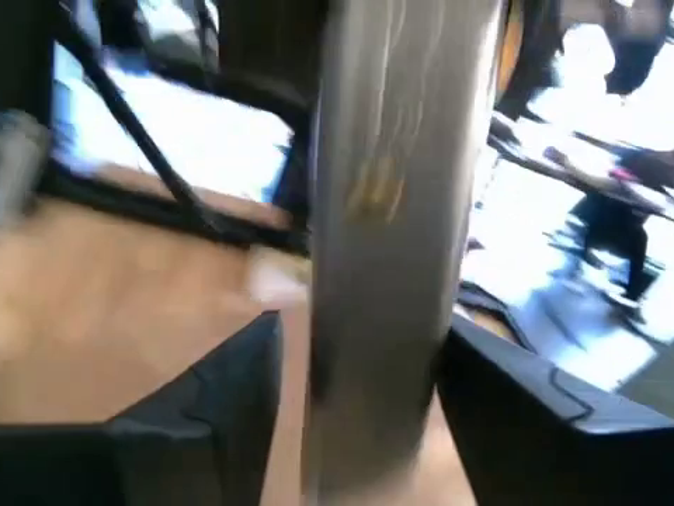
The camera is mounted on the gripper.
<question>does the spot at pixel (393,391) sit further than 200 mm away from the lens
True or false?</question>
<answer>False.</answer>
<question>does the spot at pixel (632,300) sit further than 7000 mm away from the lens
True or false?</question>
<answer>False.</answer>
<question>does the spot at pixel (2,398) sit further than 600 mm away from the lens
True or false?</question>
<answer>False.</answer>
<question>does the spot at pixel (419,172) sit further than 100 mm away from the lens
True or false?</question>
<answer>False.</answer>
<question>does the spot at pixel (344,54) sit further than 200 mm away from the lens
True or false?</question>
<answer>False.</answer>
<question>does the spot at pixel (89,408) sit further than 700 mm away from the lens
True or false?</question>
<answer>False.</answer>
